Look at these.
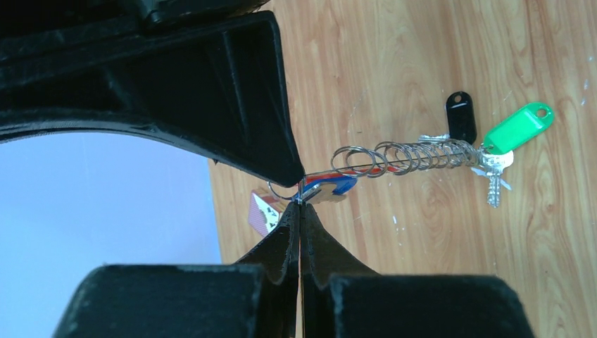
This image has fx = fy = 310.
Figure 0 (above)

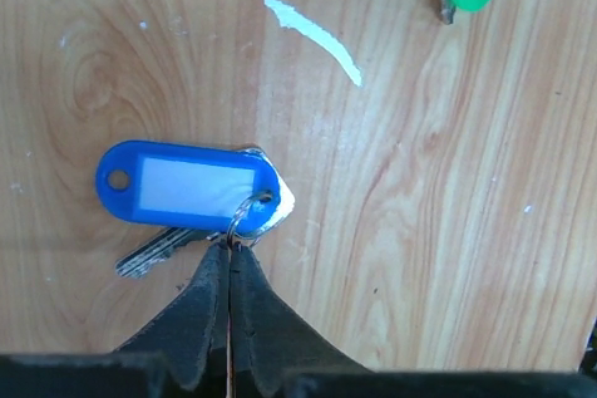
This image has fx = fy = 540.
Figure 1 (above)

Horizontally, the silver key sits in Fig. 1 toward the left.
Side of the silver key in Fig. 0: right.
